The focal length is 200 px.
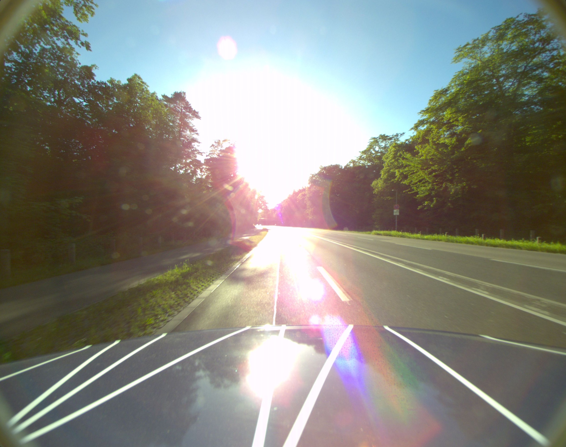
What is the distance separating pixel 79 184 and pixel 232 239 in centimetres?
1290

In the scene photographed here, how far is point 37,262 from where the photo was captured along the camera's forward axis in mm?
6813

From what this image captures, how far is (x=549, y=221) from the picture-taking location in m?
13.8

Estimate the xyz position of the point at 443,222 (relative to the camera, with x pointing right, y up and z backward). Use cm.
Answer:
(1588, 30, -1983)

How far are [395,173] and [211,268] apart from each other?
2859 centimetres

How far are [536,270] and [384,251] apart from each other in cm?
522

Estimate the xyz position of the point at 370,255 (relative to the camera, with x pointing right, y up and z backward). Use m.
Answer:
(4.27, -1.49, -9.78)

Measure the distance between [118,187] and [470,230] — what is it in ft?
81.7

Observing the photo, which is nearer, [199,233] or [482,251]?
[482,251]

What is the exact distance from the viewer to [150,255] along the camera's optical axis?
10557 mm

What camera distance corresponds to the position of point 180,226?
557 inches

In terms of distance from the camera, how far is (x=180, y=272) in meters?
6.95

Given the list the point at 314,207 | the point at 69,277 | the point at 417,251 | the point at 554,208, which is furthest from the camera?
the point at 314,207

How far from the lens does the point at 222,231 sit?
26648 millimetres

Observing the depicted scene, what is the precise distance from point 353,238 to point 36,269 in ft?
66.2

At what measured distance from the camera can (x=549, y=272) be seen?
19.5 feet

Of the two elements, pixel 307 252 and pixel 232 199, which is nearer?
pixel 307 252

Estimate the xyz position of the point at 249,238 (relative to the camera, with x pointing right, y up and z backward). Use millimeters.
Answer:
(-3940, -1445, -22609)

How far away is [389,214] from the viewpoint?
28577 mm

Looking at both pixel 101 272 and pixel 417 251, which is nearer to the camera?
pixel 101 272

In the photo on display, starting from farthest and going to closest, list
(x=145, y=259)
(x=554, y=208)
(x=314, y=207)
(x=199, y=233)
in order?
(x=314, y=207) > (x=199, y=233) > (x=554, y=208) > (x=145, y=259)

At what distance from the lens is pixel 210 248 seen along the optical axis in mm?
13809

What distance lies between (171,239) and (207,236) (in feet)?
20.8
